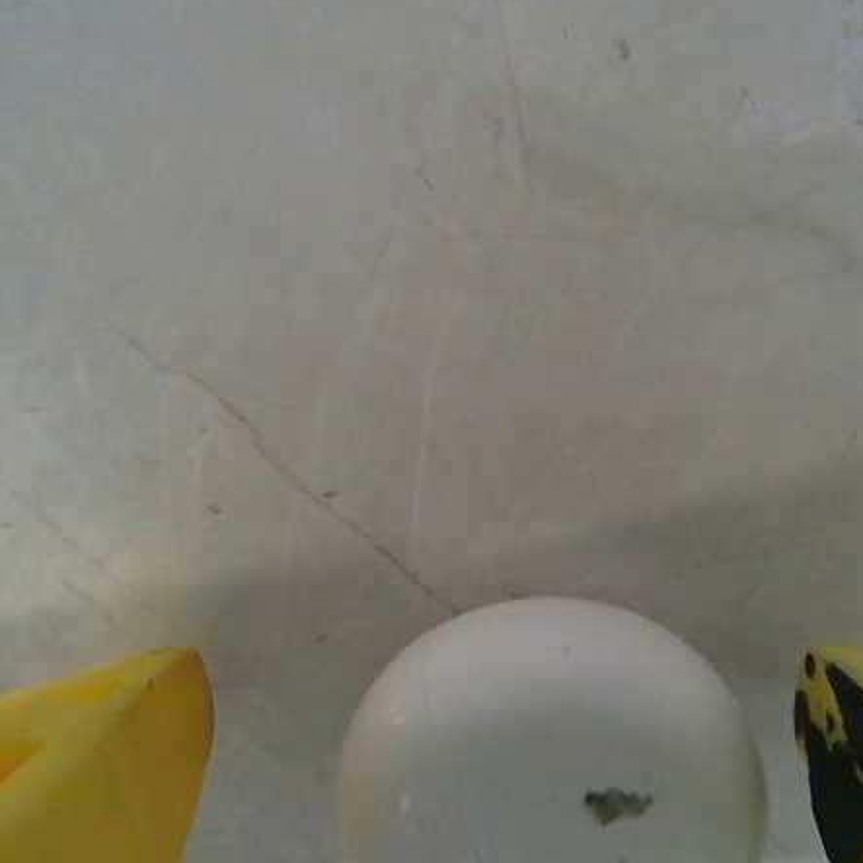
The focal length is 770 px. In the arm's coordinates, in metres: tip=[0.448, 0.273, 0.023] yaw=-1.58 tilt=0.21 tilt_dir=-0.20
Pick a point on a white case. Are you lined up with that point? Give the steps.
White case: at (548, 729)
Spot straight below the gripper: (501, 688)
Offset right in the picture ≈ 0.004 m
Offset up in the picture ≈ 0.007 m (measured parallel to the ground, though from here the point appears below the landing spot)
Picture right, in the arm's axes = (cos(yaw), sin(yaw)) = (cos(-1.58), sin(-1.58)) = (-0.009, -1.000)
Picture up, in the arm's axes = (-sin(yaw), cos(yaw)) = (1.000, -0.009)
Move = offset right × picture right + offset up × picture up = 0.004 × (-0.009, -1.000) + 0.007 × (1.000, -0.009) = (0.007, -0.004) m
Goal = tip + move = (0.448, 0.273) + (0.007, -0.004) = (0.455, 0.269) m
Distance to move = √(0.007² + (-0.004)²) = 0.008 m
Lined up (within 0.02 m)? 0.008 < 0.02, so yes
